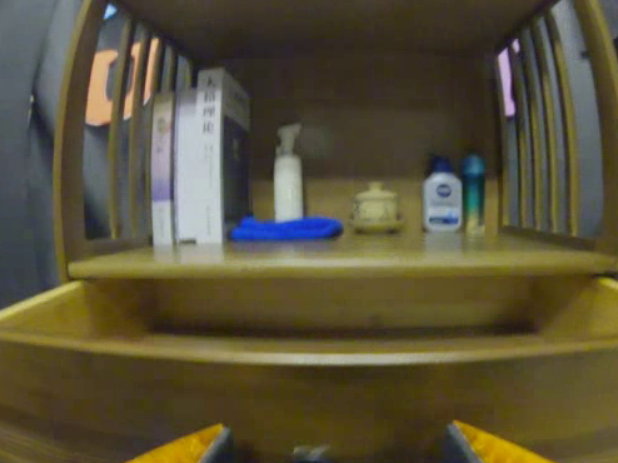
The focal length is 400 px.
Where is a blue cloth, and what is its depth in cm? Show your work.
Position in the image: (314, 227)
Opposite edges: (233, 228), (342, 228)
Size in pixels = 342 - 233 = 109 px
True size: about 14.7 cm
Distance from the camera = focal length * true size / size in pixels = 400 * 14.7 / 109 = 53.9 cm
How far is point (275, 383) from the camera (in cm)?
14.5
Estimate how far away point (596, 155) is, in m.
0.847
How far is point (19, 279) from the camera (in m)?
0.885
